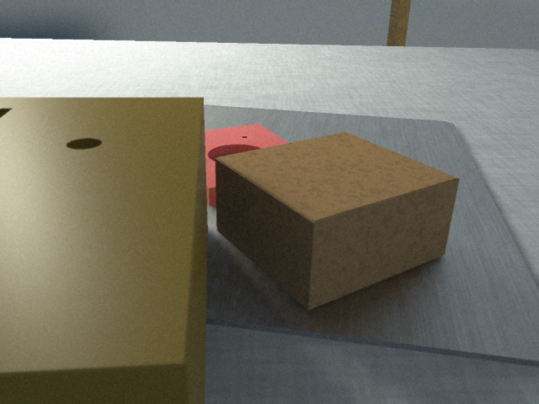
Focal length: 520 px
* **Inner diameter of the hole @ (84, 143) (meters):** 0.013
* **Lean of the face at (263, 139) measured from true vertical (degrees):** 90
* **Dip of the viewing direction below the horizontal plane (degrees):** 26
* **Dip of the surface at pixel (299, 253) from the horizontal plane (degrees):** 90
